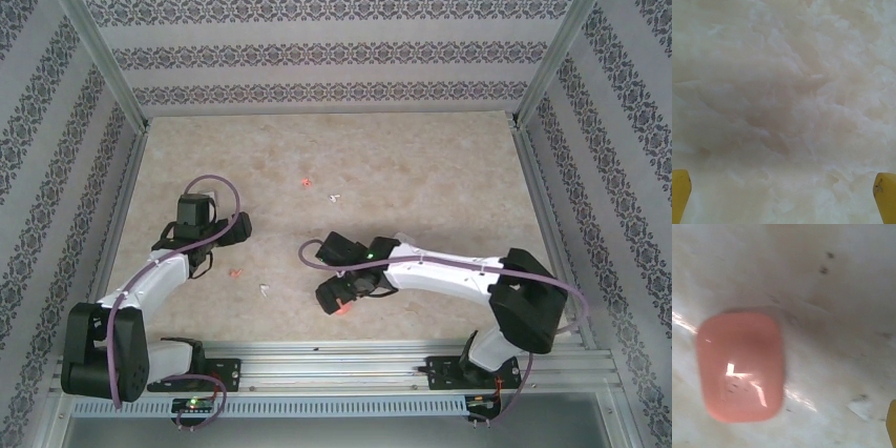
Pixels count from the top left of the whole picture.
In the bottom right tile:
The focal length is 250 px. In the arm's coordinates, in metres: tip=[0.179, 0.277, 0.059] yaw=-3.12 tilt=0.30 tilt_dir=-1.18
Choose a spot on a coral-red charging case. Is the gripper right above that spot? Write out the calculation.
Coral-red charging case: pixel (740, 365)
Going straight down, the gripper lands at: (777, 366)
Gap right in the picture ≈ -0.019 m
Gap up in the picture ≈ 0.001 m
Picture right, in the arm's axes = (cos(yaw), sin(yaw)) = (cos(-3.12), sin(-3.12)) = (-1.000, -0.022)
Picture up, in the arm's axes = (-sin(yaw), cos(yaw)) = (0.022, -1.000)
Move = gap right · picture right + gap up · picture up = -0.019 · (-1.000, -0.022) + 0.001 · (0.022, -1.000) = (0.019, -0.001) m
Goal = tip + move = (0.179, 0.277) + (0.019, -0.001) = (0.198, 0.276) m
Distance to move = √(0.019² + (-0.001)²) = 0.019 m
Lined up (within 0.02 m)? 0.019 < 0.02, so yes
